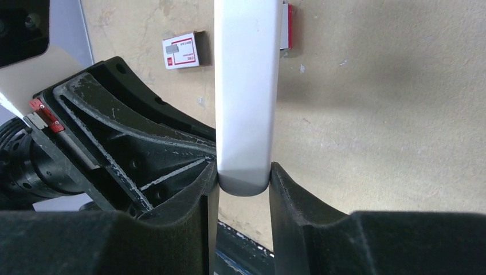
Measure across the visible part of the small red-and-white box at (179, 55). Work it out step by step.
Real size ≈ 3.7 cm
Edge pixels: (177, 36), (182, 68)
Apparent size = sqrt((182 - 177)^2 + (68 - 36)^2) = 32 px
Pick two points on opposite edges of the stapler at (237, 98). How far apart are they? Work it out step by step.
Real size ≈ 2.7 cm
Edge pixels: (215, 98), (275, 98)
Apparent size = 275 - 215 = 60 px
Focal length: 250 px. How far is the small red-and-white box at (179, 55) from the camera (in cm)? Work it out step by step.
Depth = focal length * real size / apparent size = 250 * 3.7 / 32 = 28.9 cm
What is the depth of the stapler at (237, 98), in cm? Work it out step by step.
Depth = focal length * real size / apparent size = 250 * 2.7 / 60 = 11.2 cm
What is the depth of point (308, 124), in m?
0.235
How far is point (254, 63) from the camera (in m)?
0.104
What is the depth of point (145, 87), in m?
0.174
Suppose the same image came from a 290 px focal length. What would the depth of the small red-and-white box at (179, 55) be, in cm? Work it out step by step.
Depth = focal length * real size / apparent size = 290 * 3.7 / 32 = 33.5 cm
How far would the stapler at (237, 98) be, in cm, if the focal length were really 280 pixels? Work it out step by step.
Depth = focal length * real size / apparent size = 280 * 2.7 / 60 = 12.6 cm
